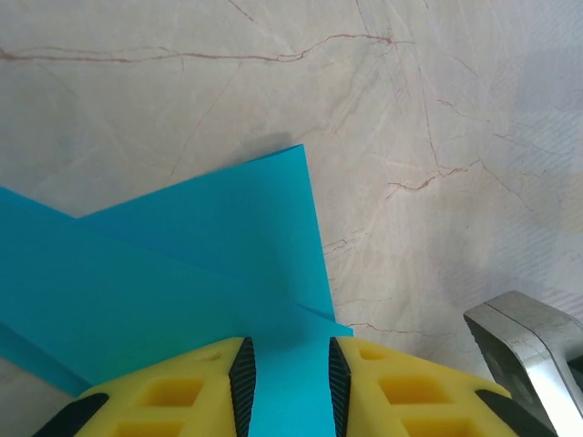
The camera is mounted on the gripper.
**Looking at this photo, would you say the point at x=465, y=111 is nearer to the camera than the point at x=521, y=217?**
yes

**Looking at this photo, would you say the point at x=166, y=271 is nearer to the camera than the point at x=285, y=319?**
yes

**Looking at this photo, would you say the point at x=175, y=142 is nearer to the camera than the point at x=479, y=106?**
yes

